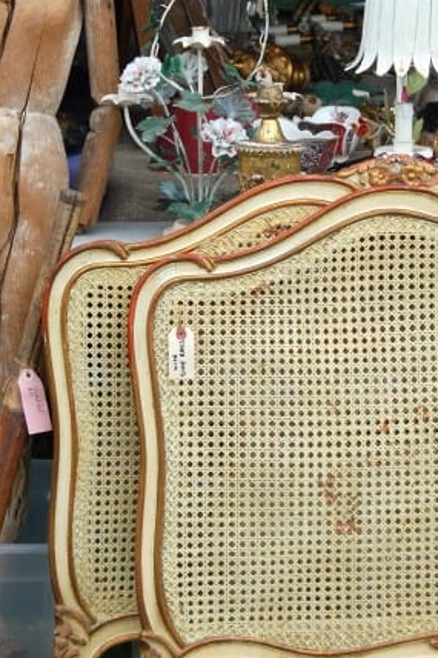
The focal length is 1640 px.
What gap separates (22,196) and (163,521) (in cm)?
74

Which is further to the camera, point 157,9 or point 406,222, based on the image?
point 157,9

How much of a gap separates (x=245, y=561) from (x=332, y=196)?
583mm

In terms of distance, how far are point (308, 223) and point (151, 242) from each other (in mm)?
267

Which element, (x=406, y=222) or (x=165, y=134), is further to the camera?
(x=165, y=134)

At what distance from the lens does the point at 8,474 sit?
270 centimetres

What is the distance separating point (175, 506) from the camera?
2.53 metres

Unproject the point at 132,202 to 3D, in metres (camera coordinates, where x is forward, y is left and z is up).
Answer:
(3.26, 0.17, 0.25)

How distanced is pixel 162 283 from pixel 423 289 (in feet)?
1.31

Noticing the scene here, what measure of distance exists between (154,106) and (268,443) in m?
0.93

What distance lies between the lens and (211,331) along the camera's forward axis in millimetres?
2518

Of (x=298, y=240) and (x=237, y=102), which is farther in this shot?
(x=237, y=102)

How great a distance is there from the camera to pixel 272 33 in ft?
14.0

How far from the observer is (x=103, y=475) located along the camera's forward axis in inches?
104

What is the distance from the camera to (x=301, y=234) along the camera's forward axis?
2.50 m

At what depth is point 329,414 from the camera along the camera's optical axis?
8.34 feet

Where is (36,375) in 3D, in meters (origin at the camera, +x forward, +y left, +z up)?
(2.70, 0.30, -0.08)

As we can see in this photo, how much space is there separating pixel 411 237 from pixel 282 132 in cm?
46

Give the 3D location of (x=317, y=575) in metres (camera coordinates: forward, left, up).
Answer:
(2.56, -0.15, -0.38)

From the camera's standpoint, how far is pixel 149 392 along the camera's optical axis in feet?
8.24

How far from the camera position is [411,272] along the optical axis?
252 cm
